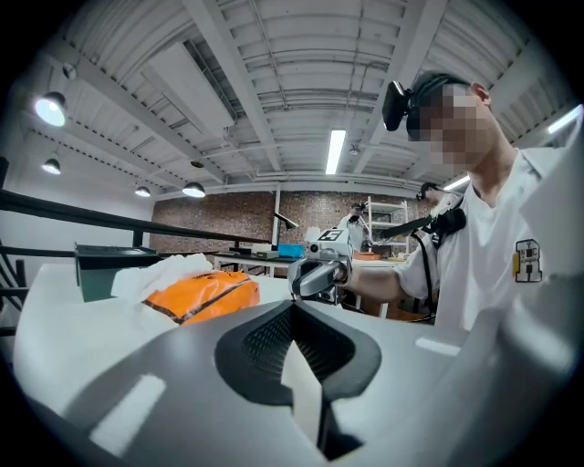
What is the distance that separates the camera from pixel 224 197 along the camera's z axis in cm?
362.7

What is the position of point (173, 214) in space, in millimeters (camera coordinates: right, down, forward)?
(-4055, -618, 3870)

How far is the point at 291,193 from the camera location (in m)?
3.300

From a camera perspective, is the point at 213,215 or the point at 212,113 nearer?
the point at 212,113

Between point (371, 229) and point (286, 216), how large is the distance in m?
2.013

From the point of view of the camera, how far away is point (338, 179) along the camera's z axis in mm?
2996

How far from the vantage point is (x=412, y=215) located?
286.1cm

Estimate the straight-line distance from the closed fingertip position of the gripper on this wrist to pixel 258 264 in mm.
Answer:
1070

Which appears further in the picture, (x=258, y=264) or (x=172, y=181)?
(x=172, y=181)

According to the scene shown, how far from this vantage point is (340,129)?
4.666 ft

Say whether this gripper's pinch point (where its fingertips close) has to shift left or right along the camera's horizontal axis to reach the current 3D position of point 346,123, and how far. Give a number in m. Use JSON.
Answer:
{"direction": "right", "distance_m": 0.833}

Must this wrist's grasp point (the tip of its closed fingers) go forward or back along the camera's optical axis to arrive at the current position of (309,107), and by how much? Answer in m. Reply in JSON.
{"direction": "forward", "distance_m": 1.436}

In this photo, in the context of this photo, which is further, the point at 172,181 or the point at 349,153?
the point at 172,181

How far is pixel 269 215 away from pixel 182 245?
2.897 metres

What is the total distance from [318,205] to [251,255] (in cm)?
228.6

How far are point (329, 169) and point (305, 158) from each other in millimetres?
740

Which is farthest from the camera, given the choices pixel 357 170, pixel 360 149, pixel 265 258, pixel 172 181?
pixel 172 181

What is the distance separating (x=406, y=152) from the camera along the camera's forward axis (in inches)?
73.66

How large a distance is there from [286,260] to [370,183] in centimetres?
313.6

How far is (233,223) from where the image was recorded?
345.2cm

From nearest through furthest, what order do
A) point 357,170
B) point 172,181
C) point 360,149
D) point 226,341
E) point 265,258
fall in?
1. point 226,341
2. point 265,258
3. point 360,149
4. point 357,170
5. point 172,181

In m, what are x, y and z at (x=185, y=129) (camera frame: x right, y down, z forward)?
(-1.913, -1.858, 1.764)

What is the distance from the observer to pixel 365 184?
306.2 centimetres

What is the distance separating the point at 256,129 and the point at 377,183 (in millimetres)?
2897

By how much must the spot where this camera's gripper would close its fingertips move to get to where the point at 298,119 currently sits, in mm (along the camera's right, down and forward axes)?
(101, -1837, 1685)

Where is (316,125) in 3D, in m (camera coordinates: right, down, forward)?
(0.395, -1.751, 1.894)

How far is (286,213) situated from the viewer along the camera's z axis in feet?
10.648
